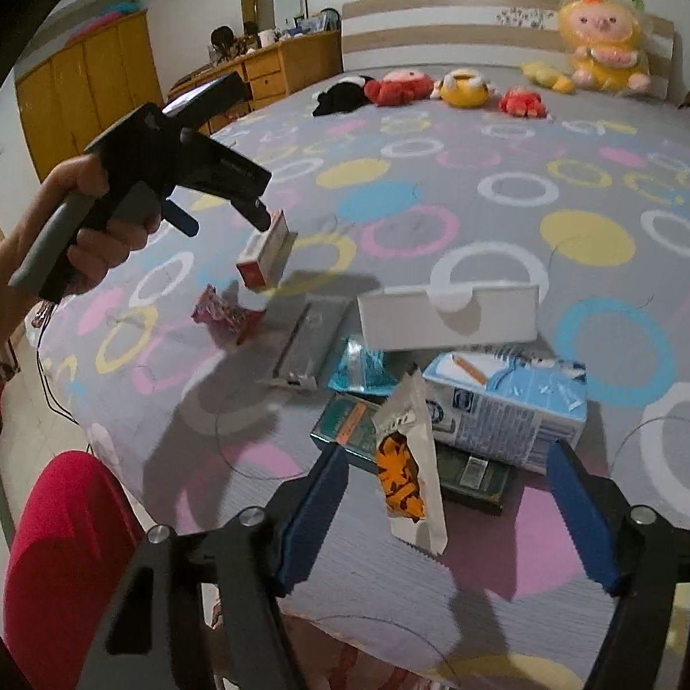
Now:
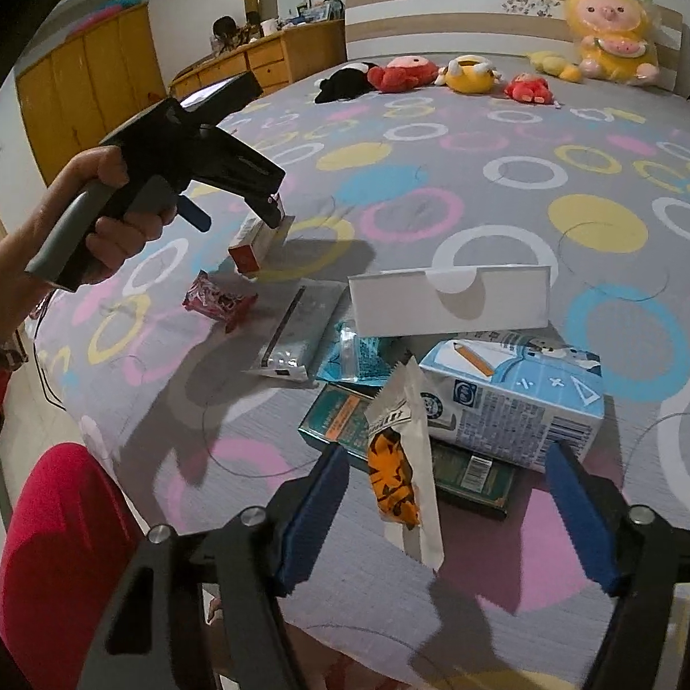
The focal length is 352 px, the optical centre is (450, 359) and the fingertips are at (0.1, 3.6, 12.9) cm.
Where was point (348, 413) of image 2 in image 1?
[356, 419]
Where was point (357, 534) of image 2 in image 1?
[364, 529]
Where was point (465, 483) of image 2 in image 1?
[463, 481]
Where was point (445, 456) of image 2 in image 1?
[446, 457]
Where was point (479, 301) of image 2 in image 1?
[476, 319]
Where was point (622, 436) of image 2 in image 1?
[608, 438]
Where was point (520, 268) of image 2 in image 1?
[512, 288]
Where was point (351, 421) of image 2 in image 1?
[359, 426]
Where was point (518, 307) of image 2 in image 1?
[510, 324]
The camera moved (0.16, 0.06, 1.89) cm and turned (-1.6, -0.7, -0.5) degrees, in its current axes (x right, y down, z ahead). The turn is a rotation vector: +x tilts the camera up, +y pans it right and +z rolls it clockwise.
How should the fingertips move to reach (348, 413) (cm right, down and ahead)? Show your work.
In image 1: (356, 419)
Lens distortion: small
Corrected for the turn = (356, 419) rotated by (1.6, 0.7, 0.5) degrees = (361, 408)
Parallax in x = 361 - 348 = 13 px
Pixels from centre = 361 - 450 = -89 px
Depth = (focal length * move right - pixels from centre * move ahead) / parallax = (352 * 0.16 - (-89) * 1.89) / 13 = (56.32 - (-168.21)) / 13 = 224.53 / 13 = 17.3 cm
Right of the camera ≈ -5.2 cm
Down from the camera ≈ 2.7 cm
Offset = (right, down, depth) - fingertips = (-5.2, 2.7, 17.3) - (0.1, 3.6, 12.9) = (-5.3, -0.9, 4.4) cm
Between the fingers? no
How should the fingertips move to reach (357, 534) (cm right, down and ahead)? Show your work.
In image 1: (364, 529)
Lens distortion: large, but it mostly cancels out here
Corrected for the turn = (364, 529) rotated by (1.6, 0.7, 0.5) degrees = (368, 516)
Parallax in y = 516 - 534 = -18 px
Pixels from centre = 516 - 359 = 157 px
Depth = (focal length * move down - pixels from centre * move ahead) / parallax = (352 * 0.06 - 157 * 1.89) / (-18) = (21.12 - 296.73) / (-18) = -275.61 / (-18) = 15.3 cm
Right of the camera ≈ -4.5 cm
Down from the camera ≈ 8.6 cm
Offset = (right, down, depth) - fingertips = (-4.5, 8.6, 15.3) - (0.1, 3.6, 12.9) = (-4.6, 5.0, 2.4) cm
Between the fingers? no
